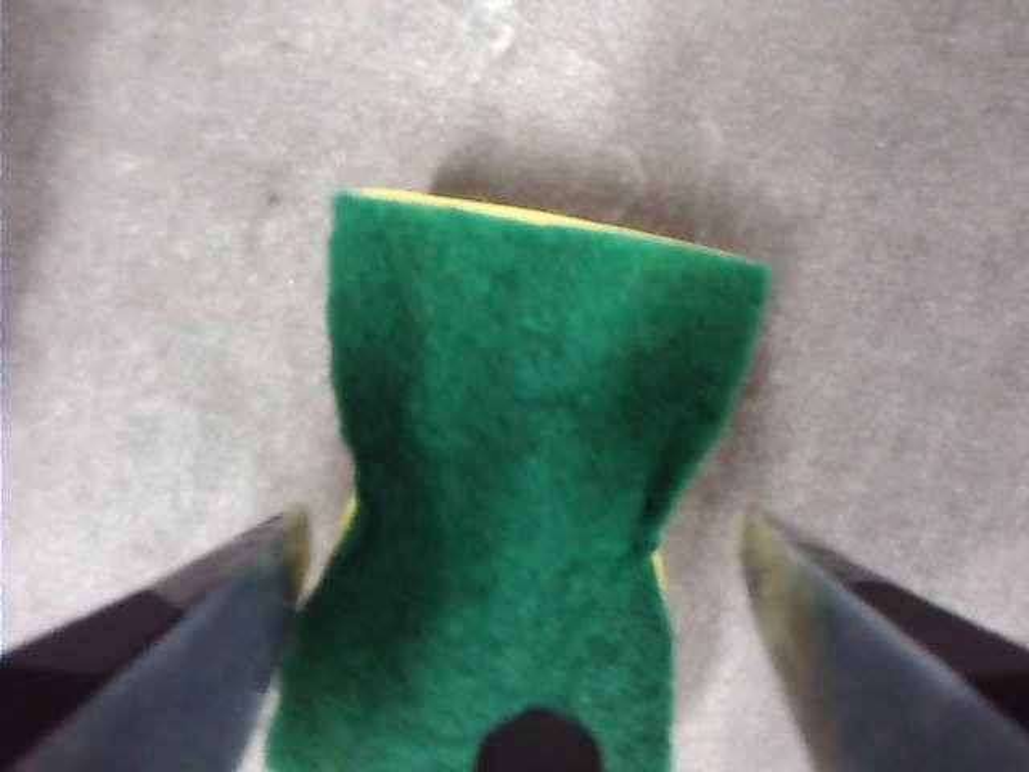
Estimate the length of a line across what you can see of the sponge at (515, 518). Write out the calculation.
Physical size ~ 8.3 cm
Endpoints: (490, 731), (553, 216)
Size in the image = sqrt((553 - 490)**2 + (731 - 216)**2) = 519 px
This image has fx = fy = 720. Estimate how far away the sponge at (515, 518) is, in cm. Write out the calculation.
Depth = focal length * physical size / size in the image = 720 * 8.3 / 519 = 11.5 cm
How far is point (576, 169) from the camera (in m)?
0.143
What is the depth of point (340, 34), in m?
0.144
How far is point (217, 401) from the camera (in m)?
0.150
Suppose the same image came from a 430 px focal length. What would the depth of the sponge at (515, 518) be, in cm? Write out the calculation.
Depth = focal length * physical size / size in the image = 430 * 8.3 / 519 = 6.9 cm
